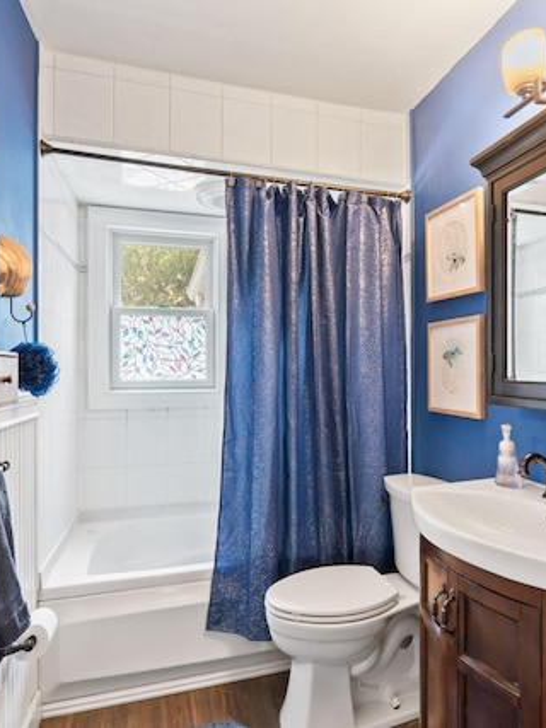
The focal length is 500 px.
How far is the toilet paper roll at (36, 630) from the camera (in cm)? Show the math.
Opposite edges: (51, 609), (22, 659)
True size ≈ 15.2 cm
Size in pixels = √((51 - 22)² + (659 - 609)²) = 58 px
Distance = focal length · true size / size in pixels = 500 · 15.2 / 58 = 131.0 cm
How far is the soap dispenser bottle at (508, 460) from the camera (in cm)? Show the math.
Opposite edges: (508, 423), (508, 487)
True size ≈ 19.9 cm
Size in pixels = 487 - 423 = 64 px
Distance = focal length · true size / size in pixels = 500 · 19.9 / 64 = 155.5 cm
